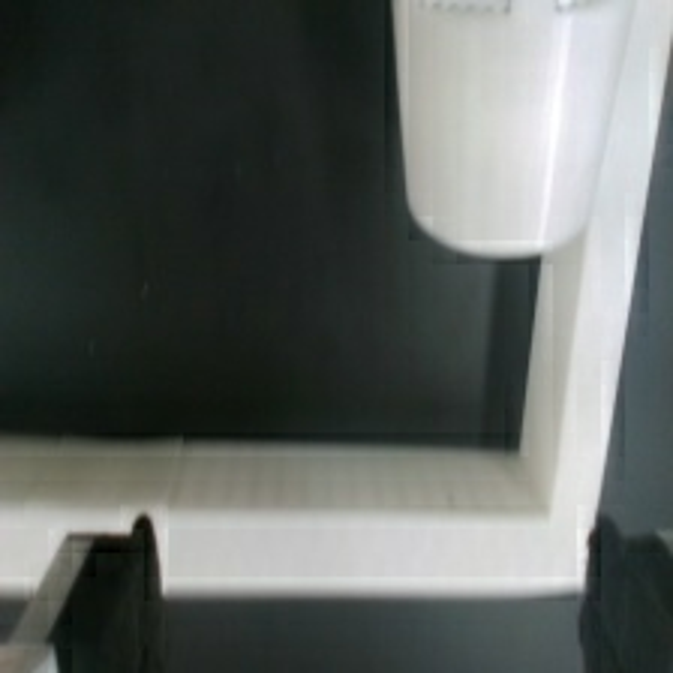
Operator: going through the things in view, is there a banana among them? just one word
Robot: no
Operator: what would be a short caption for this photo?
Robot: white cup-like object over a white-edged frame
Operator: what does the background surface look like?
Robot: dark and plain, nearly black
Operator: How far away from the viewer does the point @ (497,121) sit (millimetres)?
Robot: 126 millimeters
